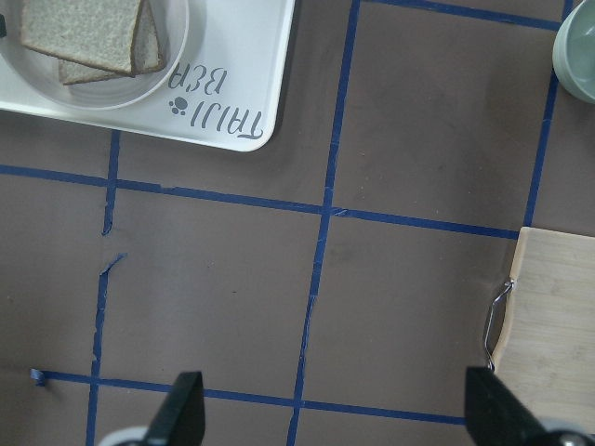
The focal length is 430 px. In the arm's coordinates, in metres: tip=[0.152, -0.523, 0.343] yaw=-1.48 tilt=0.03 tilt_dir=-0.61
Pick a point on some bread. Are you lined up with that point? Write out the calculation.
Bread: at (91, 32)
Where the gripper would land: (304, 253)
Error right in the image: about -0.213 m
Error up in the image: about 0.235 m
Image right, in the arm's axes = (cos(yaw), sin(yaw)) = (cos(-1.48), sin(-1.48)) = (0.091, -0.996)
Image up, in the arm's axes = (-sin(yaw), cos(yaw)) = (0.996, 0.091)
Move = error right * image right + error up * image up = -0.213 * (0.091, -0.996) + 0.235 * (0.996, 0.091) = (0.215, 0.234) m
Goal = tip + move = (0.152, -0.523) + (0.215, 0.234) = (0.367, -0.289) m
Length of the move = sqrt(0.215^2 + 0.234^2) = 0.318 m
Lined up (within 0.02 m)? 0.318 >= 0.02, so no
